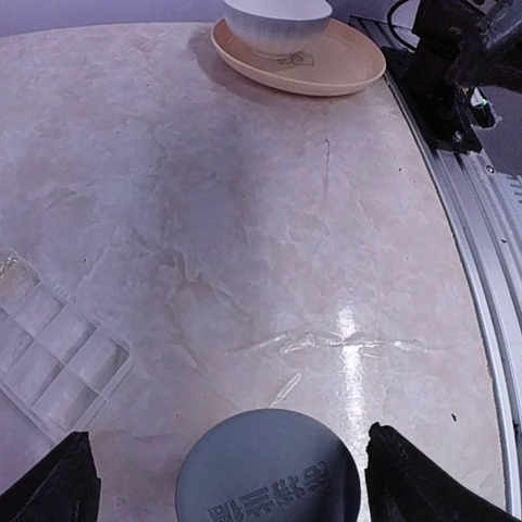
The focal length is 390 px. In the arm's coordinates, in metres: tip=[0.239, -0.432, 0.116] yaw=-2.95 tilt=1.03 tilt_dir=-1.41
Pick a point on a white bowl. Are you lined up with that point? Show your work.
White bowl: pixel (276, 27)
Going straight down, the gripper lands at: (231, 451)
Offset right in the picture ≈ 0.054 m
Offset up in the picture ≈ 0.359 m
Picture right, in the arm's axes = (cos(yaw), sin(yaw)) = (cos(-2.95), sin(-2.95)) = (-0.982, -0.190)
Picture up, in the arm's axes = (-sin(yaw), cos(yaw)) = (0.190, -0.982)
Move = offset right * picture right + offset up * picture up = 0.054 * (-0.982, -0.190) + 0.359 * (0.190, -0.982) = (0.015, -0.363) m
Target = tip + move = (0.239, -0.432) + (0.015, -0.363) = (0.254, -0.795) m
Distance to move = sqrt(0.015^2 + (-0.363)^2) = 0.363 m
Lined up (within 0.02 m)? 0.363 >= 0.02, so no
